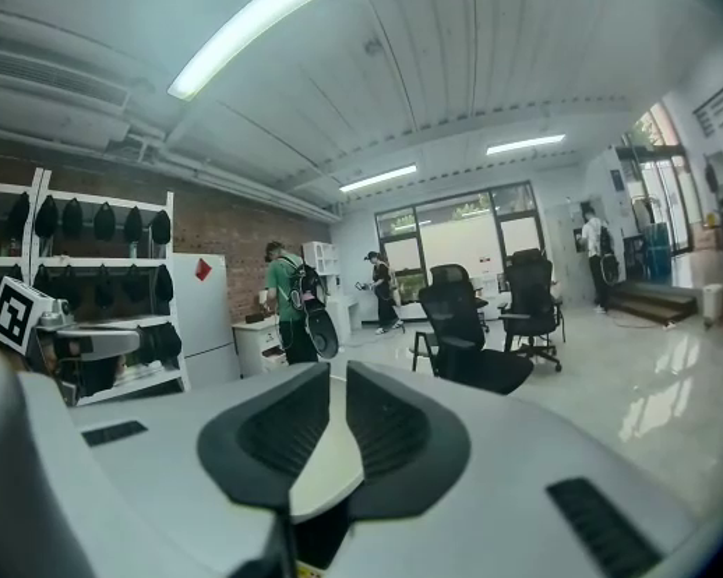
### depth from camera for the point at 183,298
131 centimetres

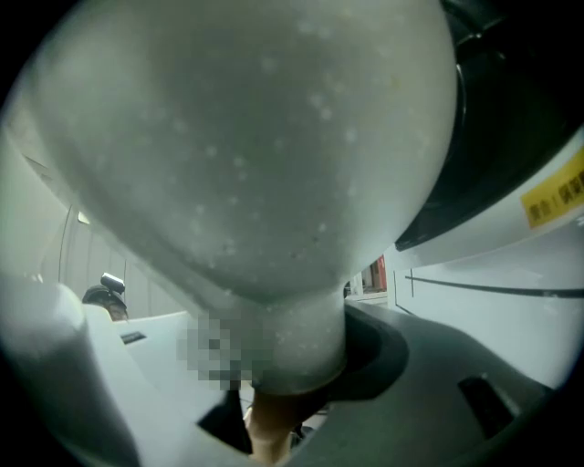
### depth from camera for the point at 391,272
30 centimetres

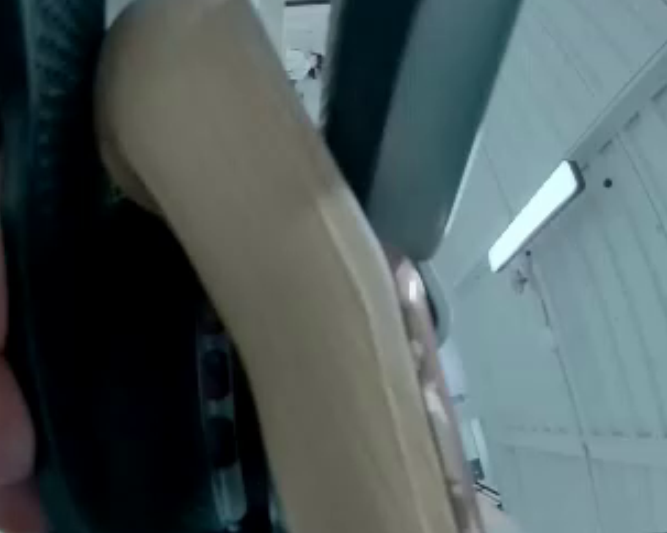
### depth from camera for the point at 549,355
219 centimetres

